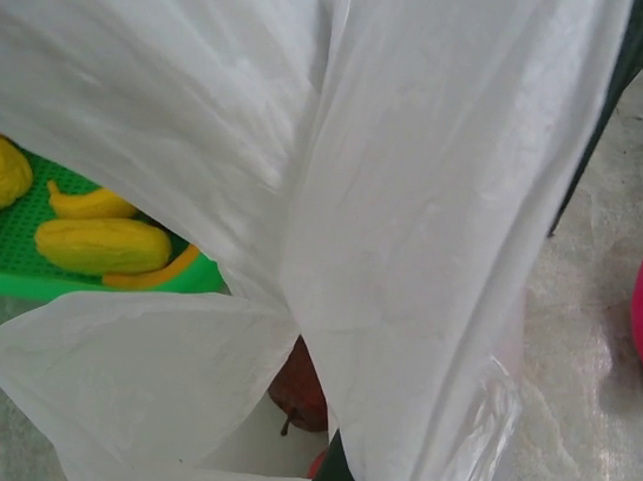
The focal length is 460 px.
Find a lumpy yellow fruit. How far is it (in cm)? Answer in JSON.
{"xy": [104, 245], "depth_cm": 38.0}
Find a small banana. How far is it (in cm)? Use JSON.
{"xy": [99, 203], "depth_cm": 40.9}
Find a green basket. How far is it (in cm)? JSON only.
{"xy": [15, 226], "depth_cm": 44.2}
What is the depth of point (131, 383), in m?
0.266
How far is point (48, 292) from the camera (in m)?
0.312
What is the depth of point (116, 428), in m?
0.266
